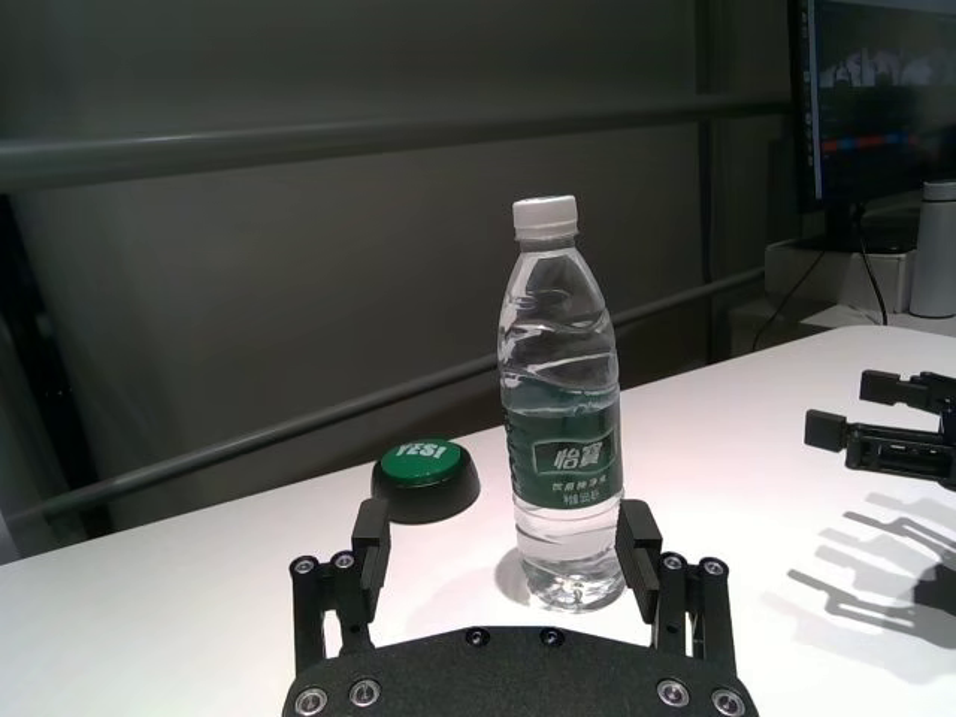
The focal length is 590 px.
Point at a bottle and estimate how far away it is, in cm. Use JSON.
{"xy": [556, 332], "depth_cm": 28.9}
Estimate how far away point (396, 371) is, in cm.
101.1
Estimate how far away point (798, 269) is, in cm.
113.8
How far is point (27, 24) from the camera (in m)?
0.673
